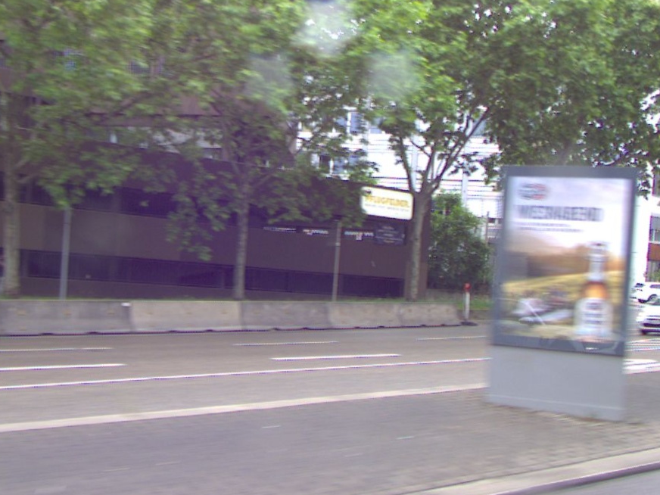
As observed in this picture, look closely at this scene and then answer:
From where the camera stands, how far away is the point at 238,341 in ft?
50.0

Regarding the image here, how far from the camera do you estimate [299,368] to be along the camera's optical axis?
10.9 meters

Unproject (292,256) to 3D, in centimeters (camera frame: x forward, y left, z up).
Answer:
(3384, 176, -39)

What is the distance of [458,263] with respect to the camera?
149 ft

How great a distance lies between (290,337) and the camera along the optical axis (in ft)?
55.2

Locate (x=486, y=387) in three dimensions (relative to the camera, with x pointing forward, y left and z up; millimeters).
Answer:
(8710, -1725, -1526)

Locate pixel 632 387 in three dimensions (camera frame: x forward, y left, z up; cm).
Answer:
(1027, -384, -175)

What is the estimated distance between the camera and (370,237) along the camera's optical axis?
3672cm

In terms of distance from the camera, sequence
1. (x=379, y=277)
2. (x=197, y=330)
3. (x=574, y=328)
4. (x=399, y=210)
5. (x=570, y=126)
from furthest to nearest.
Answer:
(x=379, y=277) → (x=399, y=210) → (x=570, y=126) → (x=197, y=330) → (x=574, y=328)

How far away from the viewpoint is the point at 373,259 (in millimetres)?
36858

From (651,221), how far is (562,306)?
56.3 meters

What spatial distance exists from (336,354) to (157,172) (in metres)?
12.7

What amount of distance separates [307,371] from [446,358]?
363 centimetres

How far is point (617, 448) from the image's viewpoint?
275 inches

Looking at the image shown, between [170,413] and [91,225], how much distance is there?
22763 mm

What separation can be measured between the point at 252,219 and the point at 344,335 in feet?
70.3

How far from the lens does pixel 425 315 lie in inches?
1072

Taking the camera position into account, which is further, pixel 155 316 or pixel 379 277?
pixel 379 277

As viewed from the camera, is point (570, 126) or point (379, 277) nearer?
point (570, 126)

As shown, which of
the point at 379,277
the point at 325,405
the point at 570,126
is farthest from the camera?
the point at 379,277

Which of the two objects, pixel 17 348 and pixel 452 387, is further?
pixel 17 348

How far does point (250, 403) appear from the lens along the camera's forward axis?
7003 millimetres

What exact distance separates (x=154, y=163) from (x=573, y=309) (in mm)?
23322
